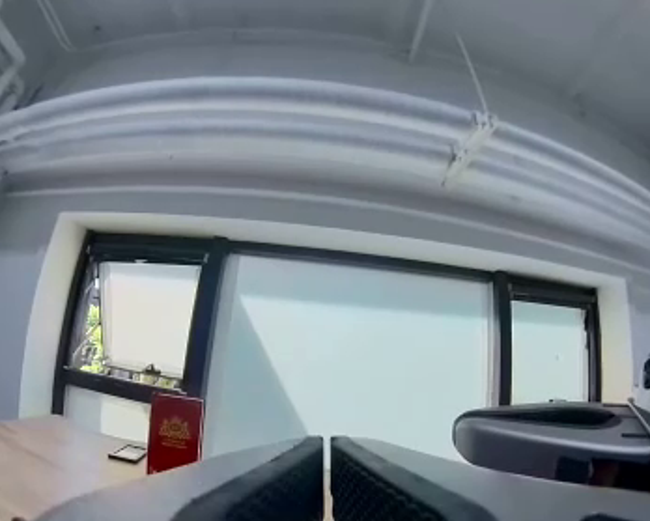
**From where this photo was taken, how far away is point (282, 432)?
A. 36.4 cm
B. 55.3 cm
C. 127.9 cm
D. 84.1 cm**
C

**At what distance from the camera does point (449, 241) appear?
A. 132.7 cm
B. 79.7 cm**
A

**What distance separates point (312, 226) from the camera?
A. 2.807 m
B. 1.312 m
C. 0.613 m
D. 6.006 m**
B

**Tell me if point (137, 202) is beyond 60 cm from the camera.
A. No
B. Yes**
B

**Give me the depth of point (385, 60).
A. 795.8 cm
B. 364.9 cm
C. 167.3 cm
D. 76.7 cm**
C

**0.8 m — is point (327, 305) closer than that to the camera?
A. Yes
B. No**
B

